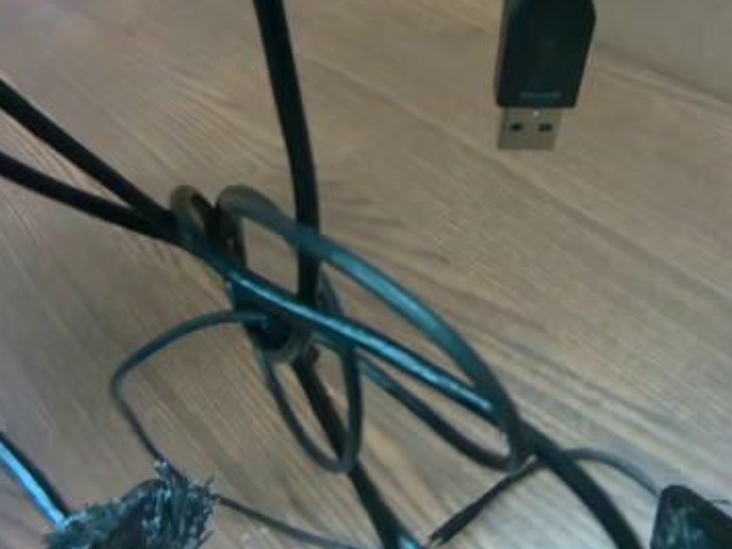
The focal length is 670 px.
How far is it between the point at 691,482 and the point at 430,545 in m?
0.147

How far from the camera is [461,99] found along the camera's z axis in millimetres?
556

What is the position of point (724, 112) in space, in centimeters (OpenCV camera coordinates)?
(28.1, -12.7, 49.6)

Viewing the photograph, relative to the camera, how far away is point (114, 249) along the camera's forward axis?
527mm

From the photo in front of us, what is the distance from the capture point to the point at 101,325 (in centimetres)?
48.7

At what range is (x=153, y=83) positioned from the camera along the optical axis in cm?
64.2

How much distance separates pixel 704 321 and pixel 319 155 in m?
0.316

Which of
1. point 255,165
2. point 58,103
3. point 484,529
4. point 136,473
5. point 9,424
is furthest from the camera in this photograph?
point 58,103

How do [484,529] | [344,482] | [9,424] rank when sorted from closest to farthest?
[484,529] < [344,482] < [9,424]

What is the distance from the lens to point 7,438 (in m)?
0.448

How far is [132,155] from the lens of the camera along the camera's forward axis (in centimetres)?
58.8

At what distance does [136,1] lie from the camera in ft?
2.406

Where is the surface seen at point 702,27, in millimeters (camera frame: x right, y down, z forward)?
(256, -188, 482)

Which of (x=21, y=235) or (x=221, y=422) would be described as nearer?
(x=221, y=422)

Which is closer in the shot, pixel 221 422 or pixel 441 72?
pixel 221 422

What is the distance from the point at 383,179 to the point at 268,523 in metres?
0.262

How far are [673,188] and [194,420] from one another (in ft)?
1.198

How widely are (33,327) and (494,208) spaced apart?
1.119ft

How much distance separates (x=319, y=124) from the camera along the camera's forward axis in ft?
1.862

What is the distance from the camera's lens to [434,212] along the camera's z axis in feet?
1.607

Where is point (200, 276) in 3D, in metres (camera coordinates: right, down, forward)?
(-0.118, 0.001, 0.496)

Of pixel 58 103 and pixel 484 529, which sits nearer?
pixel 484 529

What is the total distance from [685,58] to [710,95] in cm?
3.6
